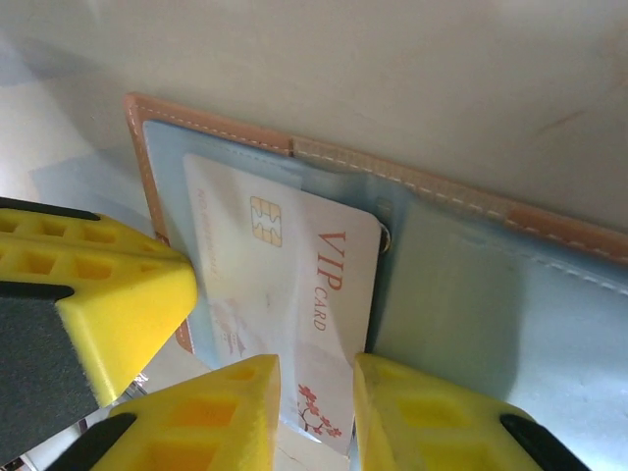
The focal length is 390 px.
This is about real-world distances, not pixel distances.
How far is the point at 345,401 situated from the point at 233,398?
4.3 centimetres

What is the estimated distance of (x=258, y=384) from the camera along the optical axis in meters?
0.074

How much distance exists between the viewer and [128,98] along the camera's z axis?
114 mm

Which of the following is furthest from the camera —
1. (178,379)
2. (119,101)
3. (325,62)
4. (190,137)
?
(178,379)

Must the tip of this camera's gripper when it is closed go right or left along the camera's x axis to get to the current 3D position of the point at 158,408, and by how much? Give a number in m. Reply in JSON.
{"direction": "left", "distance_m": 0.028}

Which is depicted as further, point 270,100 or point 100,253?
point 100,253

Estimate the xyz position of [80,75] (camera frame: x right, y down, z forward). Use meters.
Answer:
(-0.077, -0.053, 0.126)

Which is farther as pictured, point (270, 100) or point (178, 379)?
point (178, 379)

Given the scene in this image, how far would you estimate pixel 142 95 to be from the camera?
0.109 metres

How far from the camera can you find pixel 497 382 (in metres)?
0.073

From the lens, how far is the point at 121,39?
105mm

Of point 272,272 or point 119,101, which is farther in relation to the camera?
point 119,101

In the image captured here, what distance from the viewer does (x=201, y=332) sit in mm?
139

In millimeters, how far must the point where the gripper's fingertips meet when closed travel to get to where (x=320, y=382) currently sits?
14

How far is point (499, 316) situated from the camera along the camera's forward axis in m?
0.068

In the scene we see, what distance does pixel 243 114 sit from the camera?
0.090 m

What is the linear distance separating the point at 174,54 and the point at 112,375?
82 mm

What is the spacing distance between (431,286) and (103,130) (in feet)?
0.399

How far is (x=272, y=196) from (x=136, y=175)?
0.231ft

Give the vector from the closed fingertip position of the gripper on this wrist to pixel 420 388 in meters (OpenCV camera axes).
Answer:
(0.019, -0.005, -0.021)

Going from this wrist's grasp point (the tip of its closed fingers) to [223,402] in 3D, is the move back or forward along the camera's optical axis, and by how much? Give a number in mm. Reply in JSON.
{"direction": "back", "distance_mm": 23}

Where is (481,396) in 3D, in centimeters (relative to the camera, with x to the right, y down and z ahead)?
(3.1, 2.9, 6.9)

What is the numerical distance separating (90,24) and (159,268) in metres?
0.074

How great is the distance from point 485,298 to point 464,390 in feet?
0.060

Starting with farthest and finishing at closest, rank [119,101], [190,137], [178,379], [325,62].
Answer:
[178,379], [119,101], [190,137], [325,62]

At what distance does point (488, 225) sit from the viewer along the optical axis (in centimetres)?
6.5

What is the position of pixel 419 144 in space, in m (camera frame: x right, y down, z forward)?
(0.019, -0.016, 0.068)
